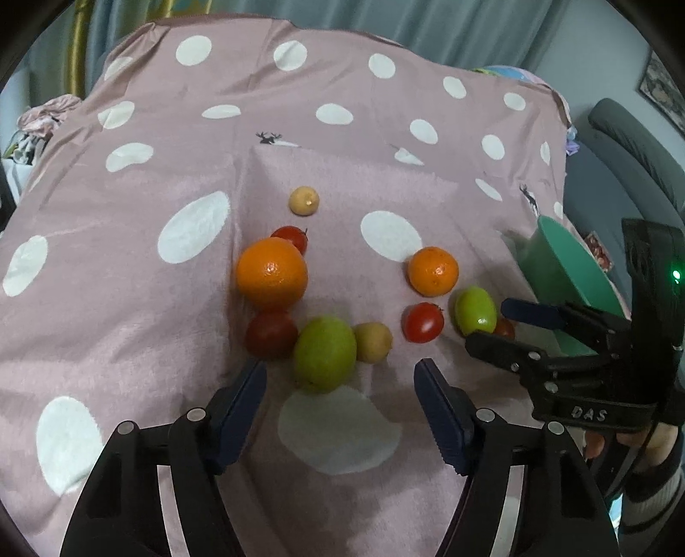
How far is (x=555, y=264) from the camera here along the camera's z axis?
0.625 feet

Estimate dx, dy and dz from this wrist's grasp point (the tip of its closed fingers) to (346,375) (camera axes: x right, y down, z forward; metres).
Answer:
(0.004, 0.011, 0.009)

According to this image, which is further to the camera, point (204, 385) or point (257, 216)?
point (257, 216)

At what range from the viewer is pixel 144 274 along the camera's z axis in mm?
151

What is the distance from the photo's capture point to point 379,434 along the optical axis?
4.73 inches

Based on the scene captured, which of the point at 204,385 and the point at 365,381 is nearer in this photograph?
the point at 204,385

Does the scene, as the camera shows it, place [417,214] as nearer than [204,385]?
No

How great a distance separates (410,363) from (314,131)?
367 millimetres

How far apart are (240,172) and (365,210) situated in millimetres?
134

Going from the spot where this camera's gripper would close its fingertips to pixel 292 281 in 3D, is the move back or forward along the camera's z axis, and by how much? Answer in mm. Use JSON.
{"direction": "forward", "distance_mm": 21}

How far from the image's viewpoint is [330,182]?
26.2 cm

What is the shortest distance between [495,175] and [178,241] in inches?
24.84

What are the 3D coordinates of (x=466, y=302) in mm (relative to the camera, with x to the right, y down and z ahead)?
(103, 8, 197)

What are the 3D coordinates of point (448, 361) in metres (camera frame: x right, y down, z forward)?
(0.084, 0.054, 0.187)

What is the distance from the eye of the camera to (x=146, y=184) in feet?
0.645

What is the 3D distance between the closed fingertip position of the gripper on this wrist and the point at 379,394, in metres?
0.049

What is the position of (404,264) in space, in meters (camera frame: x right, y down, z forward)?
(0.059, -0.026, 0.237)

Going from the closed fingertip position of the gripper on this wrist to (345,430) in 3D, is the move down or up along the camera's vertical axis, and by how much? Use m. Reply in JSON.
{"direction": "down", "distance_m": 0.039}

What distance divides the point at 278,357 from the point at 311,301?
0.053 meters

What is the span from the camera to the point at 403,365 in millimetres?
176

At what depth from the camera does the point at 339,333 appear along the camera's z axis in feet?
0.470

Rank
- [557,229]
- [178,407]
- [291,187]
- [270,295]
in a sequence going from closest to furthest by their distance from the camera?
[178,407], [270,295], [291,187], [557,229]

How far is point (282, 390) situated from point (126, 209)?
0.214 meters

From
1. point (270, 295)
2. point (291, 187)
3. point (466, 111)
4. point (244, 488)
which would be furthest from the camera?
point (466, 111)

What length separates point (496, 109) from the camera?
0.476 m

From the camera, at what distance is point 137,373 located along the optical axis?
11.2 cm

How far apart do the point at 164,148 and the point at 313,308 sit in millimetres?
290
